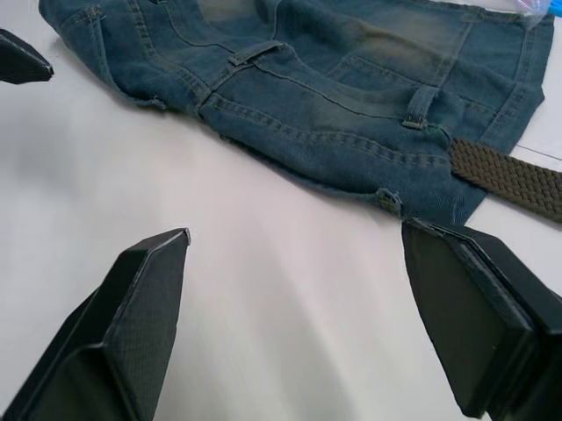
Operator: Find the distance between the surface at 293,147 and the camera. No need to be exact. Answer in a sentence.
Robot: The z-distance from the camera to the surface at 293,147 is 256 mm.
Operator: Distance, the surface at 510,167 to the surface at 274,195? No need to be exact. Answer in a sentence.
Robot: distance from the surface at 510,167 to the surface at 274,195 is roughly 170 mm
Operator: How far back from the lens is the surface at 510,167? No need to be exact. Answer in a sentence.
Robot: The estimated depth of the surface at 510,167 from the camera is 240 mm.
